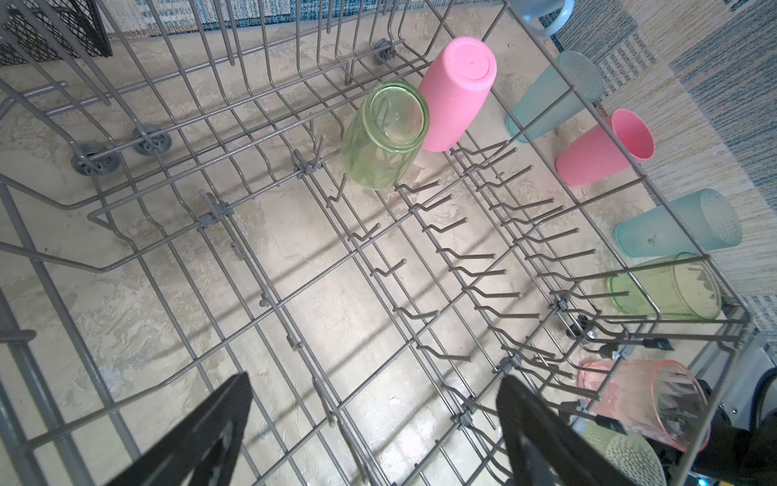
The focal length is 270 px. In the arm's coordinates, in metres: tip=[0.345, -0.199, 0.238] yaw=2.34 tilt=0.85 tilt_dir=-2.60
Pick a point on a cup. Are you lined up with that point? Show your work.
Cup: pixel (457, 82)
Spot straight below the gripper: (320, 359)
Offset right in the picture ≈ 0.107 m
Offset up in the picture ≈ 0.235 m
Picture right, in the arm's axes = (cos(yaw), sin(yaw)) = (cos(2.34), sin(2.34)) = (-0.696, 0.718)
Picture up, in the arm's axes = (-sin(yaw), cos(yaw)) = (-0.718, -0.696)
Move = offset right · picture right + offset up · picture up = 0.107 · (-0.696, 0.718) + 0.235 · (-0.718, -0.696) = (-0.243, -0.087) m
New position = tip + move = (0.345, -0.199) + (-0.243, -0.087) = (0.102, -0.286) m
Distance to move = √((-0.243)² + (-0.087)²) = 0.258 m
Lined up (within 0.02 m)? 0.258 ≥ 0.02, so no
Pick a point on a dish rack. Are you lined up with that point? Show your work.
Dish rack: pixel (530, 333)
Spot straight below the gripper: (320, 359)
Offset right in the picture ≈ 0.280 m
Offset up in the picture ≈ 0.024 m
Picture right, in the arm's axes = (cos(yaw), sin(yaw)) = (cos(2.34), sin(2.34)) = (-0.696, 0.718)
Picture up, in the arm's axes = (-sin(yaw), cos(yaw)) = (-0.718, -0.696)
Move = offset right · picture right + offset up · picture up = 0.280 · (-0.696, 0.718) + 0.024 · (-0.718, -0.696) = (-0.212, 0.184) m
New position = tip + move = (0.345, -0.199) + (-0.212, 0.184) = (0.133, -0.015) m
Distance to move = √((-0.212)² + 0.184²) = 0.281 m
Lined up (within 0.02 m)? 0.281 ≥ 0.02, so no
